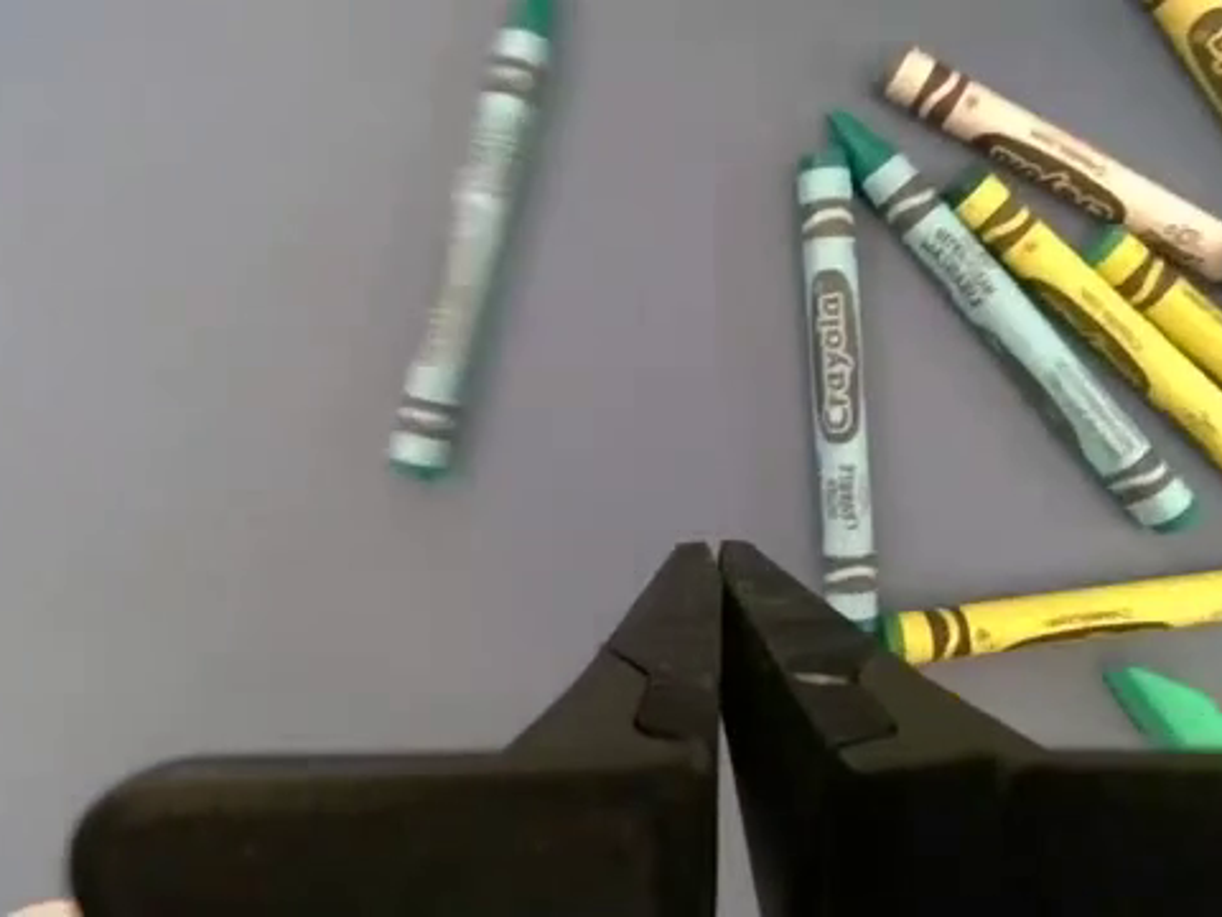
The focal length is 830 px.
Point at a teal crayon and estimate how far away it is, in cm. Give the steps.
Location: (999, 309)
Opposite edges: (831, 115), (1178, 525)
Size in the image = √((1178 − 831)² + (525 − 115)²) = 537 px
Real size ≈ 9.1 cm
Distance from the camera = focal length × real size ÷ size in the image = 830 × 9.1 ÷ 537 = 14.1 cm
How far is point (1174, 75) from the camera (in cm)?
14.3
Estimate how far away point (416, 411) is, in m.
0.151
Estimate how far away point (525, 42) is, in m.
0.147
